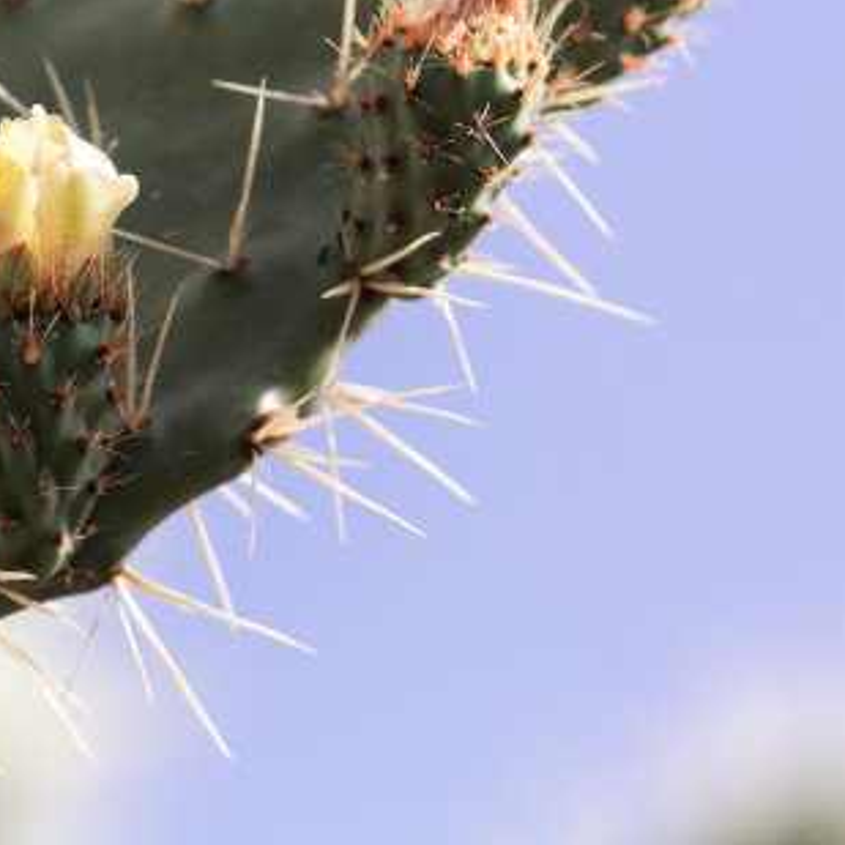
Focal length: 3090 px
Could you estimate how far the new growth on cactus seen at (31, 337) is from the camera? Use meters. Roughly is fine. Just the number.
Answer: 0.46
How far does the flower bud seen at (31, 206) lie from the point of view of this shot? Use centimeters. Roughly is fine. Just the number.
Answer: 45
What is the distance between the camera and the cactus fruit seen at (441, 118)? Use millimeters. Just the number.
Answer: 477
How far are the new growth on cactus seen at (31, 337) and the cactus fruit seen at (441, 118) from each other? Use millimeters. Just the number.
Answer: 74
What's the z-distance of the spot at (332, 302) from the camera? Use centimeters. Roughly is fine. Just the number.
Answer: 50
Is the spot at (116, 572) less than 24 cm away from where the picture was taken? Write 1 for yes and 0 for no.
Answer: 0
